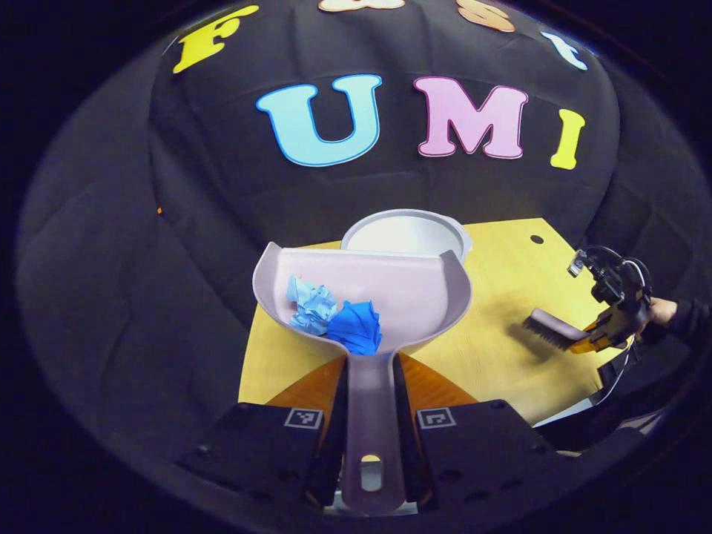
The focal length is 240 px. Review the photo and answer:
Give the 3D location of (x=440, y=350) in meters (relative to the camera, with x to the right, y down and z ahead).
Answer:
(0.181, 0.204, 0.459)

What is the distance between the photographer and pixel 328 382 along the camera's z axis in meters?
0.10

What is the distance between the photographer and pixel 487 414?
62 millimetres

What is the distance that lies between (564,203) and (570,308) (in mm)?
574

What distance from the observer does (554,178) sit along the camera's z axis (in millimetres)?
581

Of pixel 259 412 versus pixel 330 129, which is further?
pixel 330 129

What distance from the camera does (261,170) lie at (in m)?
0.59

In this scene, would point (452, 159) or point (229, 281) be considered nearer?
point (452, 159)

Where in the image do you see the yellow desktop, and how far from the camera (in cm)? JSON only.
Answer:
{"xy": [503, 348], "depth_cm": 42.0}

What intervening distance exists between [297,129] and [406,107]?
27.7 centimetres

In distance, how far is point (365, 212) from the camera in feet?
2.38

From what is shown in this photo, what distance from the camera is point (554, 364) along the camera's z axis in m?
0.35

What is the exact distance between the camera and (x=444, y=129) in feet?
1.61

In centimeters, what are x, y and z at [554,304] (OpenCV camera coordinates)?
(52.5, 11.1, 46.1)

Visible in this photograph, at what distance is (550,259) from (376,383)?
0.78 metres

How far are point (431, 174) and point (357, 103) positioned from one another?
1.020ft

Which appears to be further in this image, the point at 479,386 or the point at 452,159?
the point at 452,159

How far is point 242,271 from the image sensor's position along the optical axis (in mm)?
855
